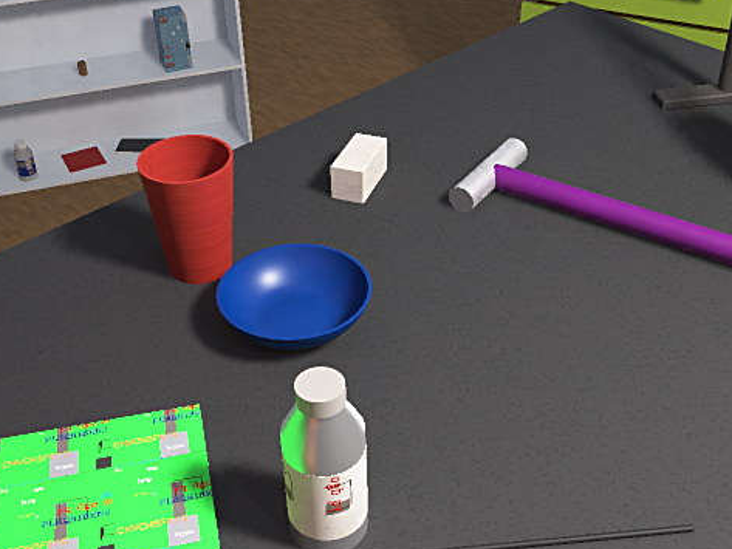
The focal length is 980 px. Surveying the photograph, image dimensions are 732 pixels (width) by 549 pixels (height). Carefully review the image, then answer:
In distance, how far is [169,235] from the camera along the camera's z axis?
0.825 metres

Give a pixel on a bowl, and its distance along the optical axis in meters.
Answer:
(294, 296), 0.837 meters

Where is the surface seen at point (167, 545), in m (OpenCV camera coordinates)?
(-0.126, 0.172, 0.626)

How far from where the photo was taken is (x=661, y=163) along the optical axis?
3.293 ft

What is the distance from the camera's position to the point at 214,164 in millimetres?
851

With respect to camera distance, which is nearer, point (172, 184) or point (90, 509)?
point (90, 509)

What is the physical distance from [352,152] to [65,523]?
0.465 m

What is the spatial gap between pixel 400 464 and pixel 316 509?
0.334 ft

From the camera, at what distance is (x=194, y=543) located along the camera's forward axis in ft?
2.057

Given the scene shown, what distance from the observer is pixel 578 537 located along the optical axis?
0.634m

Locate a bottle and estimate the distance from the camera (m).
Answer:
[324, 464], 0.580 m

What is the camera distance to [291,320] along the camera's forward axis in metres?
0.811

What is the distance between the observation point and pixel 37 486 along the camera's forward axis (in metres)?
0.666

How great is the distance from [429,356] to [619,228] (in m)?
0.243

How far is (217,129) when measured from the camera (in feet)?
8.822

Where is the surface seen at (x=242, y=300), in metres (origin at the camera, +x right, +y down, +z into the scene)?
(-0.103, 0.022, 0.818)

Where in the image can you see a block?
(358, 167)

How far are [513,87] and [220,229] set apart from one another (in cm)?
46.6

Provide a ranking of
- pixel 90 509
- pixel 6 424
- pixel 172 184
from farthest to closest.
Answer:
pixel 172 184, pixel 6 424, pixel 90 509
